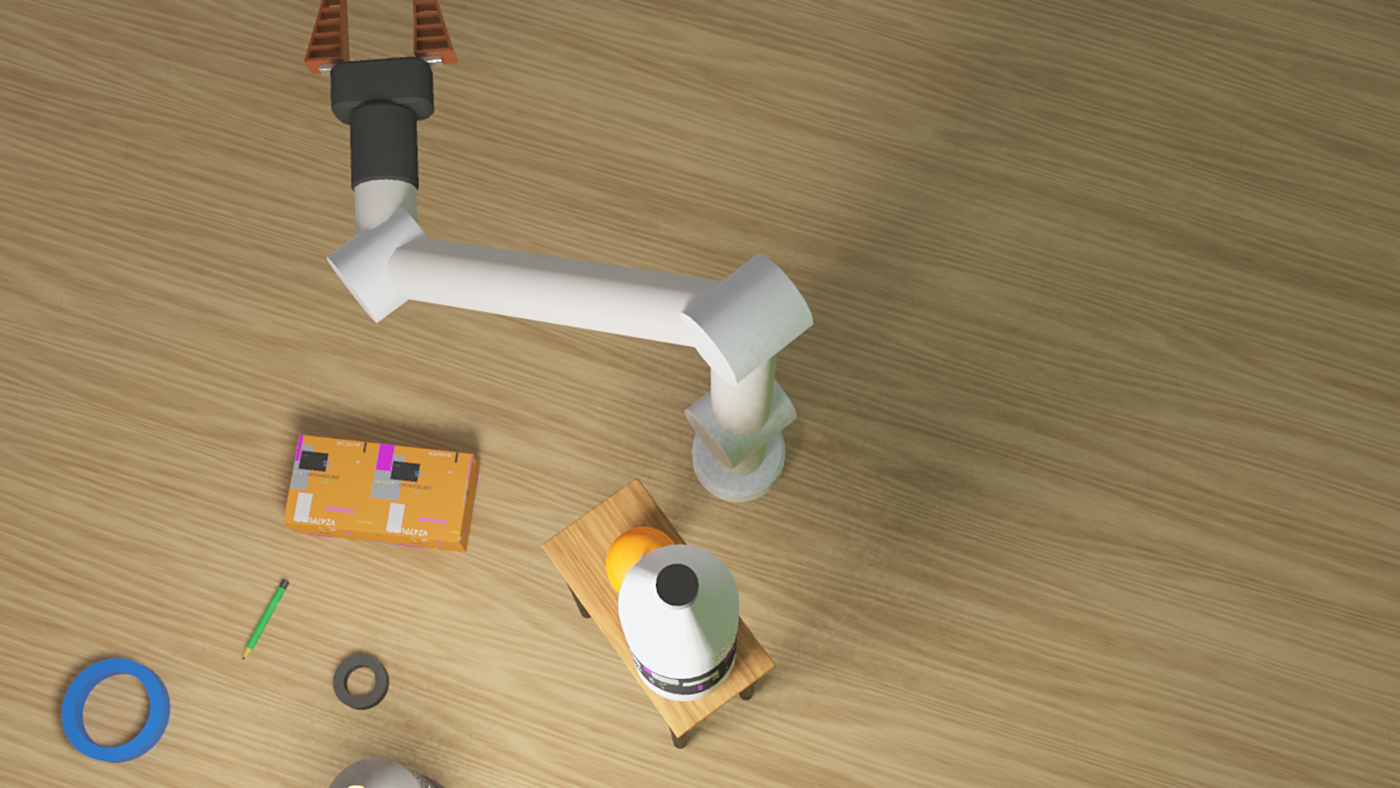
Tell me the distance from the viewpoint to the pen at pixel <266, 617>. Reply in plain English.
The distance from the camera to the pen at pixel <266, 617> is 1.79 m.
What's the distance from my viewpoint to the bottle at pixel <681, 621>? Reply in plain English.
The range from the camera to the bottle at pixel <681, 621> is 1.22 m.
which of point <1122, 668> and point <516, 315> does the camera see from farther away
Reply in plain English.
Of point <1122, 668> and point <516, 315>, the one farther from the camera is point <1122, 668>.
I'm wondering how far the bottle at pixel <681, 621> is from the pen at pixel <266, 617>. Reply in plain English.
The Euclidean distance from the pen at pixel <266, 617> to the bottle at pixel <681, 621> measures 0.72 m.
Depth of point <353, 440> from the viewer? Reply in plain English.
Relative to the camera, point <353, 440> sits at a depth of 1.79 m.
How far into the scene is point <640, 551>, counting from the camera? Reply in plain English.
Relative to the camera, point <640, 551> sits at a depth of 1.46 m.
